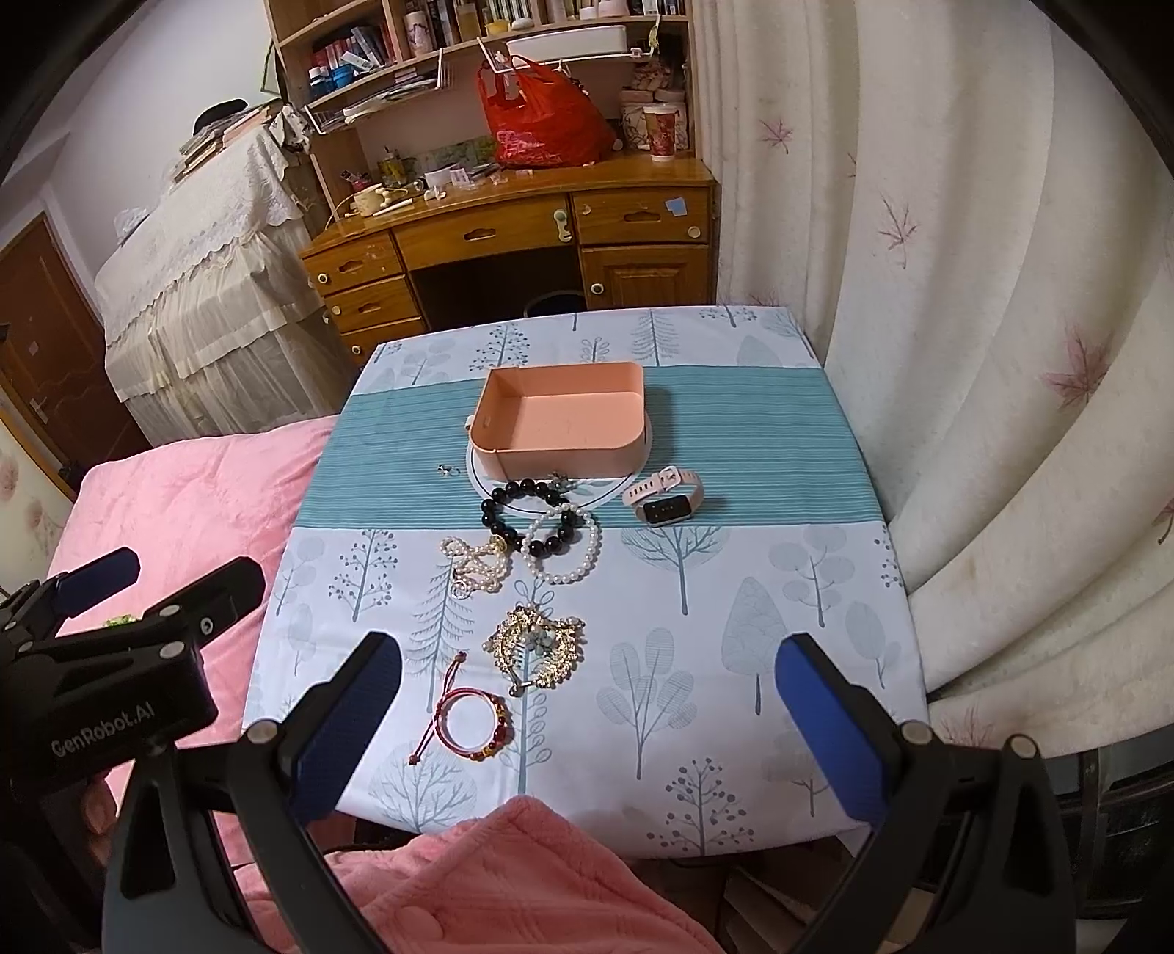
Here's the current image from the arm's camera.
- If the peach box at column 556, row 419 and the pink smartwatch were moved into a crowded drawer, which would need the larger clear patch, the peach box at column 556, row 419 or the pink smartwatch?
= the peach box
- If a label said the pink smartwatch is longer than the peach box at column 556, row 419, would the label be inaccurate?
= yes
